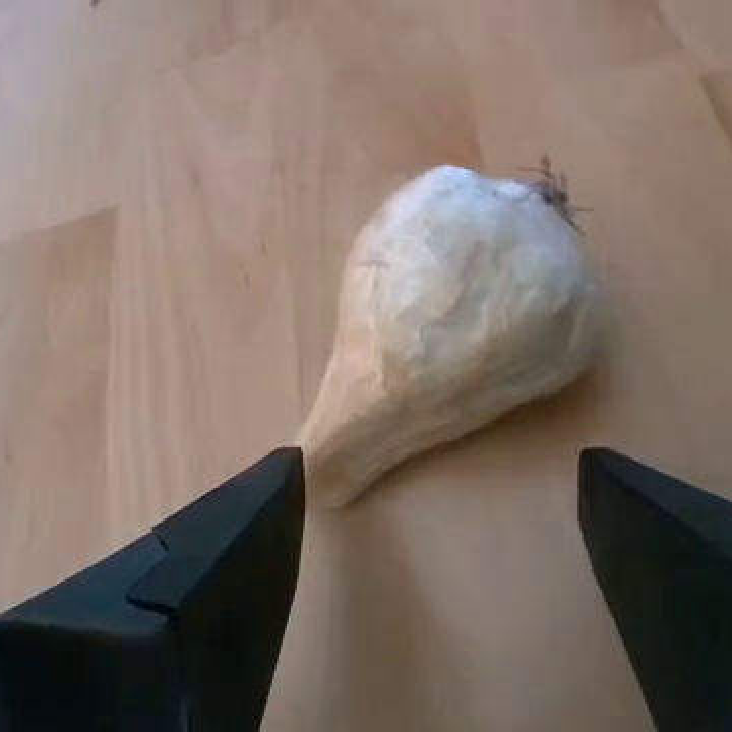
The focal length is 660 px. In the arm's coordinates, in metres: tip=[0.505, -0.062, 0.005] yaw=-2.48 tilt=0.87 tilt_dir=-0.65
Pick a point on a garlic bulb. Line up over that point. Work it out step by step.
Garlic bulb: at (470, 308)
Going straight down, the gripper lands at: (455, 496)
Offset right in the image ~ 0.009 m
Offset up in the image ~ 0.020 m
Image right, in the arm's axes = (cos(yaw), sin(yaw)) = (cos(-2.48), sin(-2.48)) = (-0.789, -0.614)
Image up, in the arm's axes = (-sin(yaw), cos(yaw)) = (0.614, -0.789)
Move = offset right * image right + offset up * image up = 0.009 * (-0.789, -0.614) + 0.020 * (0.614, -0.789) = (0.005, -0.021) m
Goal = tip + move = (0.505, -0.062) + (0.005, -0.021) = (0.510, -0.083) m
Distance to move = sqrt(0.005**2 + (-0.021)**2) = 0.022 m
Lined up before moving (within 0.02 m)? 0.022 >= 0.02, so no
